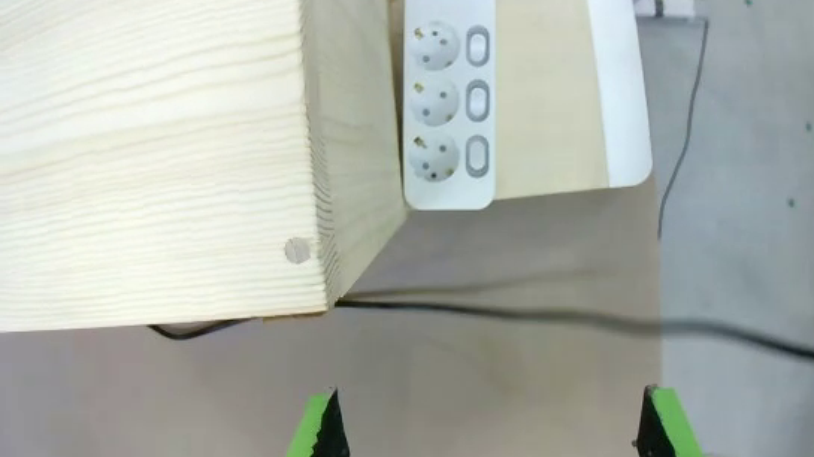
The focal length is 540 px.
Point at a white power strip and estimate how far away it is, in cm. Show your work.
Position in the image: (450, 165)
Edges: (404, 76), (495, 76)
Apparent span = 495 − 404 = 91 px
Real span ≈ 6.8 cm
Depth = focal length × real span / apparent span = 540 × 6.8 / 91 = 40.4 cm
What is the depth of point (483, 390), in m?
0.523
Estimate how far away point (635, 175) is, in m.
0.441
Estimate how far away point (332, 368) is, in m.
0.513
